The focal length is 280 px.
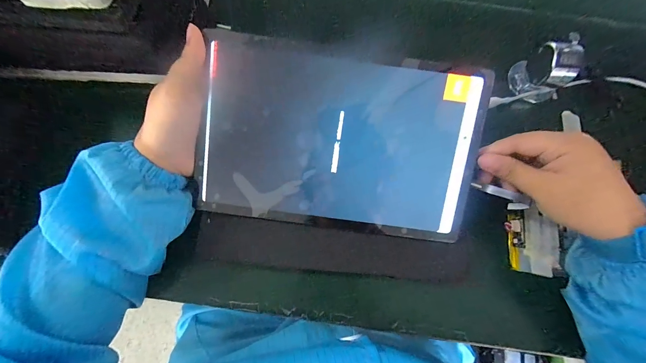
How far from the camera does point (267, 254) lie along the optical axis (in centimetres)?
25.6

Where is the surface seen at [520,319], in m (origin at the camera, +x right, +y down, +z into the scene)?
(0.190, 0.132, 0.264)

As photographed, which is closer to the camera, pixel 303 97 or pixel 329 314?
pixel 303 97

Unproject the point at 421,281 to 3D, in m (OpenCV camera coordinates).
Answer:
(0.093, 0.095, 0.261)

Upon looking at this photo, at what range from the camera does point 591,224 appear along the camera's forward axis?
0.670ft

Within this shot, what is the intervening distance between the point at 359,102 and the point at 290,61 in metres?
0.066

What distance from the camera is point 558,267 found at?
26.5cm

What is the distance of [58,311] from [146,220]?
0.085 metres

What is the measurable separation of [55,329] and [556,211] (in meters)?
0.383

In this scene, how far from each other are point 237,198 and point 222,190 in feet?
0.048

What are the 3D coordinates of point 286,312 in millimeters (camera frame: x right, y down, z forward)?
(-34, 121, 255)

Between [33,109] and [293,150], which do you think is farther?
[33,109]

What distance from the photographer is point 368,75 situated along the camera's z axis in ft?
0.747

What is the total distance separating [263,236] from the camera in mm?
254

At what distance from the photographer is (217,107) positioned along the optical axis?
0.231 metres

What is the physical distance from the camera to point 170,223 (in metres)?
0.225

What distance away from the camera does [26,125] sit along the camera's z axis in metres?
0.264

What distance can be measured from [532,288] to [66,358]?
39.3 cm

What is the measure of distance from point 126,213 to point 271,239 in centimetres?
11.4

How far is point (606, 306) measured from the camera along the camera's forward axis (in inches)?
8.34

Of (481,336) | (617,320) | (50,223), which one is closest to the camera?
(50,223)

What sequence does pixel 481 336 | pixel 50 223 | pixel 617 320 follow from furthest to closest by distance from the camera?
pixel 481 336, pixel 617 320, pixel 50 223
